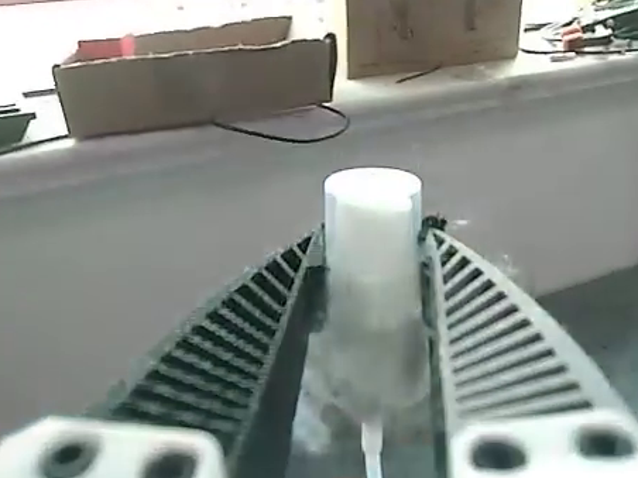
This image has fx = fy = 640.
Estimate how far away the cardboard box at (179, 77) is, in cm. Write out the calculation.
Actual size ≈ 17.5 cm
Edge pixels: (59, 93), (334, 58)
Size in the image = √((334 - 59)² + (93 - 58)²) = 277 px
Distance = focal length × actual size / size in the image = 640 × 17.5 / 277 = 40.4 cm
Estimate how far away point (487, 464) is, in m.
0.075
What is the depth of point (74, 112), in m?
0.406
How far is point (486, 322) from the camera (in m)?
0.102
